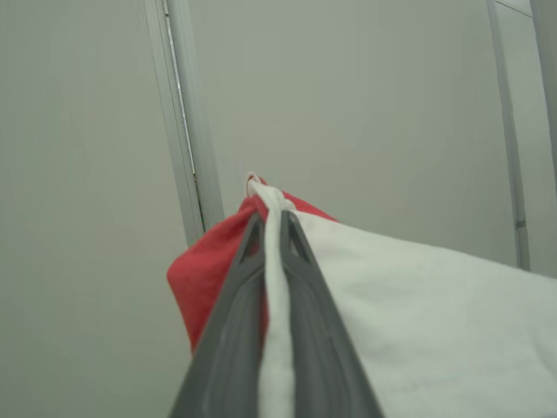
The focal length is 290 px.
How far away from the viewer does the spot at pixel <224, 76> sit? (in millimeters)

About 486 mm.

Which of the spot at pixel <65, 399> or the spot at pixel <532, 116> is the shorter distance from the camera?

The spot at pixel <65, 399>.

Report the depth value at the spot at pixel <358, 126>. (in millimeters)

614 mm or so.

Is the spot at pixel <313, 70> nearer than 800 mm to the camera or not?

Yes.

